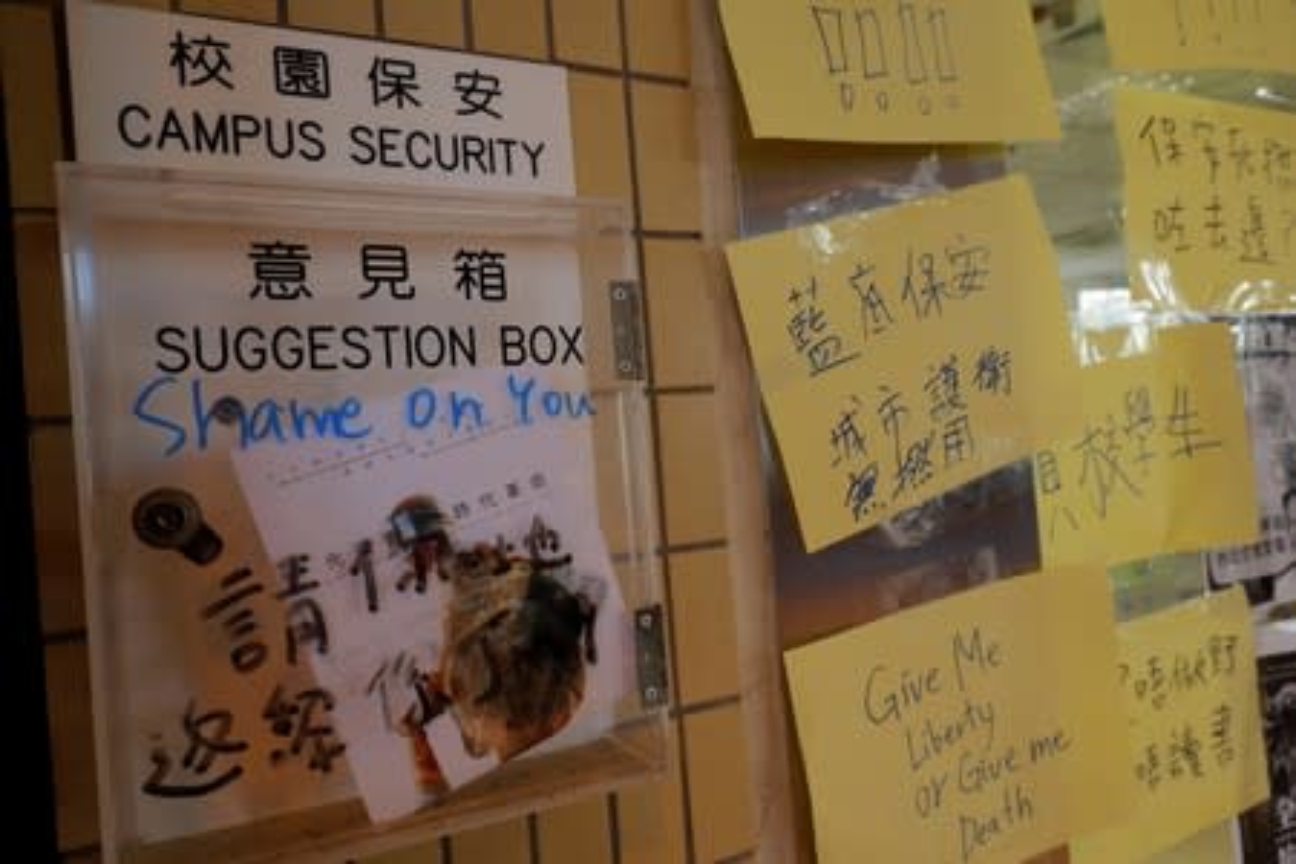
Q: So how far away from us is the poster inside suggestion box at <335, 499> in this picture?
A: 0.56 meters
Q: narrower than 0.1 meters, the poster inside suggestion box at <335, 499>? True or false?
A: false
